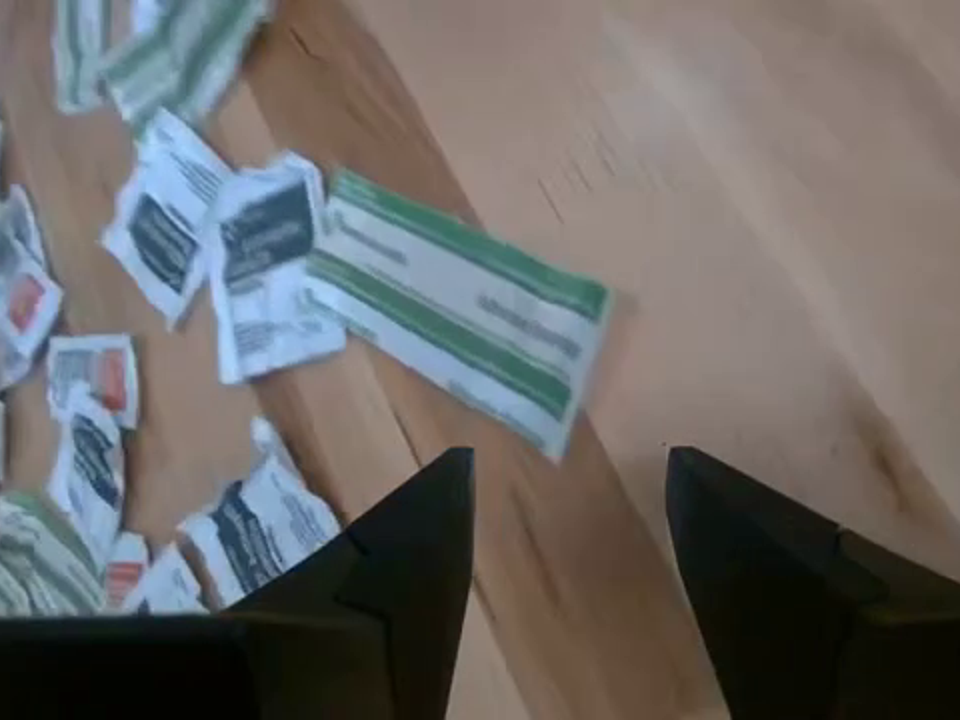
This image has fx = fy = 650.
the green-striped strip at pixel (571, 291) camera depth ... 12.7 cm
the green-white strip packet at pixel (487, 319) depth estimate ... 13.8 cm
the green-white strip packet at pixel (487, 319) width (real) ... 3.4 cm
